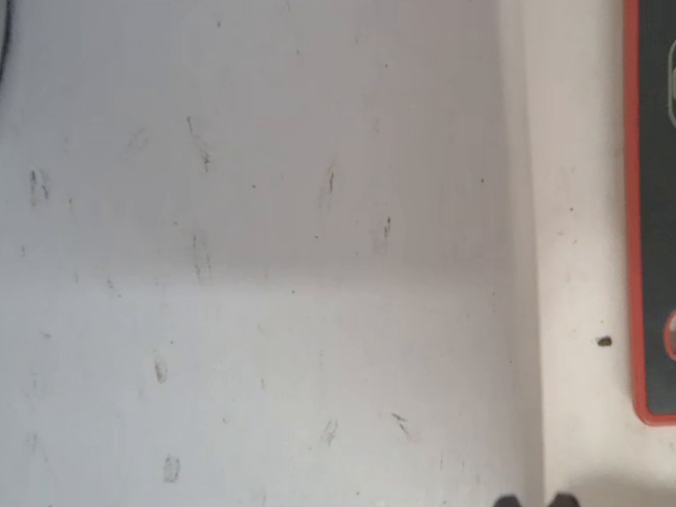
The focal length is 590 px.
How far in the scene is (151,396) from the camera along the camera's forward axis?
16.1 centimetres

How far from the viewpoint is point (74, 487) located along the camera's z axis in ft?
0.551

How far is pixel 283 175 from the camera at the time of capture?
15.6 centimetres

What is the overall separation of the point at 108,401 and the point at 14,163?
0.060 meters

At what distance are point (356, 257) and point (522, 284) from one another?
43mm

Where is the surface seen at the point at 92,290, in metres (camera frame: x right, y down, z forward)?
(-0.057, 0.009, 0.164)

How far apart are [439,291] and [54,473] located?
106 millimetres

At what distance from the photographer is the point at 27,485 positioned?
17.1 centimetres

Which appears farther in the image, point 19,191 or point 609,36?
point 19,191

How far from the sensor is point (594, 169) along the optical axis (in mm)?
136

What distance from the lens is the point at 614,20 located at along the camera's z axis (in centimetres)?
12.9

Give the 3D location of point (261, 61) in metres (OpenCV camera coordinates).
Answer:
(-0.017, -0.045, 0.157)

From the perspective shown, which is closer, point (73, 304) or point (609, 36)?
point (609, 36)

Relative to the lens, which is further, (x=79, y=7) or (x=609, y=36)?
(x=79, y=7)

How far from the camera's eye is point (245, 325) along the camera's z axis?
0.156 m

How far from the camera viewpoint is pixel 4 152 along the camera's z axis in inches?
6.67

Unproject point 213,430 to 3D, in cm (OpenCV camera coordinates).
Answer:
(-2.8, 4.1, 15.8)

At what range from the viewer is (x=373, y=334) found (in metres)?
0.150

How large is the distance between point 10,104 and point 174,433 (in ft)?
0.283

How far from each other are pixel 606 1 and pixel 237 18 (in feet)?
0.296
